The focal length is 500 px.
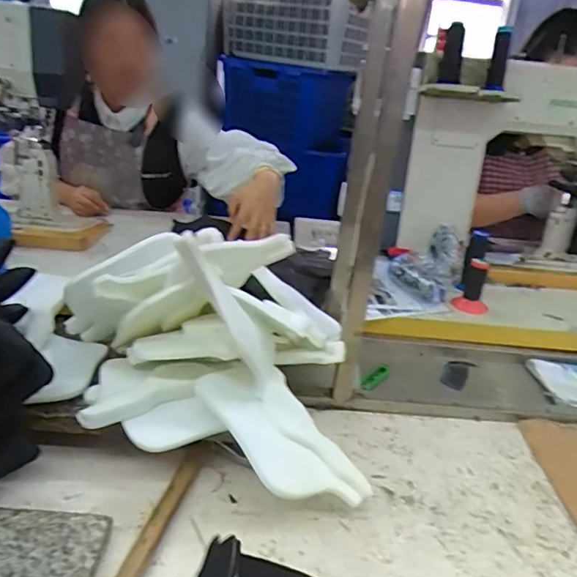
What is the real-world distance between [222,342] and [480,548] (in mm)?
354

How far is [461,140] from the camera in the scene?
1.03m

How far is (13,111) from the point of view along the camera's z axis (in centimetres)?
102.5

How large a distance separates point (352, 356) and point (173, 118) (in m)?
0.80

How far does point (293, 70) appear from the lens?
7.784ft

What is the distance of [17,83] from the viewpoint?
98.6cm

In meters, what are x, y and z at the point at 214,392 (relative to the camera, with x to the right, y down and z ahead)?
(-0.083, 0.118, 0.562)

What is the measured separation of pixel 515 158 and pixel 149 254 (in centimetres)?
109.9

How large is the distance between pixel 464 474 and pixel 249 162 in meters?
0.77

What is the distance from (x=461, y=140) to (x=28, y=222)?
92.8 cm

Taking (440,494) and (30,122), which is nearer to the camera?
(440,494)

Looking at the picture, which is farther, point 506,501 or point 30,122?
point 30,122

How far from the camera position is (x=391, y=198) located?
3.407ft

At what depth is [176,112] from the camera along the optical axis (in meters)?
1.22

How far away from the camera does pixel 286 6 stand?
239.8 cm

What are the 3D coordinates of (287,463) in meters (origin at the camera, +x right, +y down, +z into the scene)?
(-0.001, 0.188, 0.535)

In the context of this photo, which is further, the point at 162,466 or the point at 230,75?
the point at 230,75

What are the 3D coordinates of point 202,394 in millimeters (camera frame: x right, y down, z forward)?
(-97, 119, 561)

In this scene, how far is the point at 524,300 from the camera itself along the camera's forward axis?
0.99 meters

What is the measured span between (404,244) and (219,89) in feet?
6.64

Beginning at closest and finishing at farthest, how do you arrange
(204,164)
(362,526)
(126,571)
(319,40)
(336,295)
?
(126,571), (362,526), (336,295), (204,164), (319,40)

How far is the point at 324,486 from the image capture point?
1.726ft

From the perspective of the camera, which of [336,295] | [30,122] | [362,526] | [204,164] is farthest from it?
[204,164]
